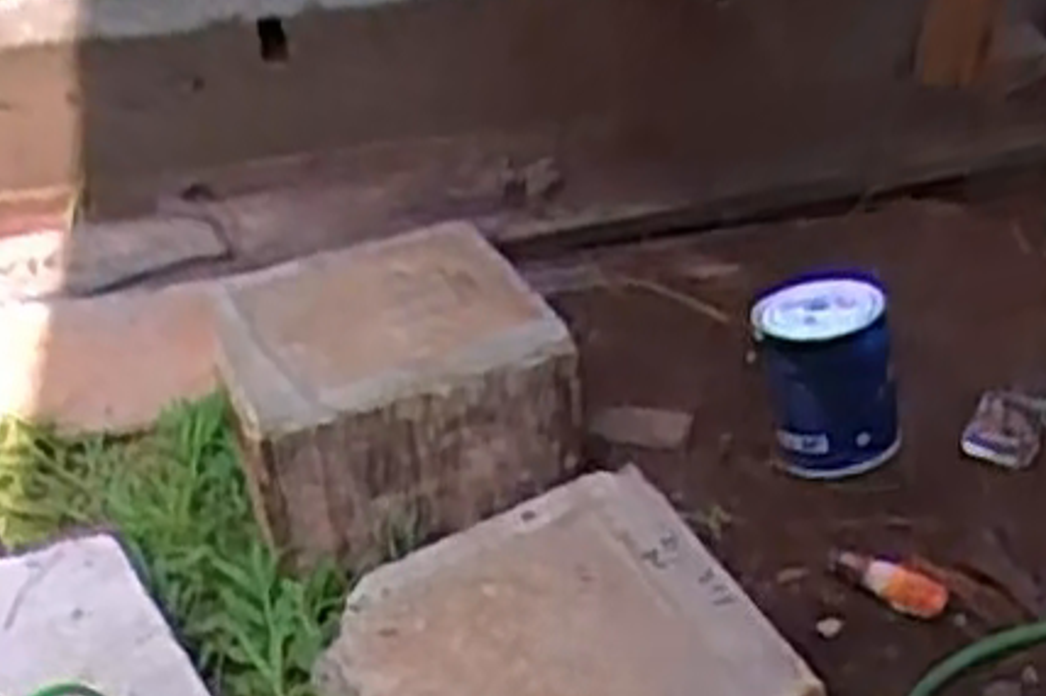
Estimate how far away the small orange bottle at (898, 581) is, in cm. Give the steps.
Edges: (837, 552), (944, 613)
Real size ≈ 9.1 cm
Size in the image = √((944 - 837)² + (613 - 552)²) = 123 px
Focal length ≈ 1600 px
Depth = focal length · real size / size in the image = 1600 · 9.1 / 123 = 118.4 cm
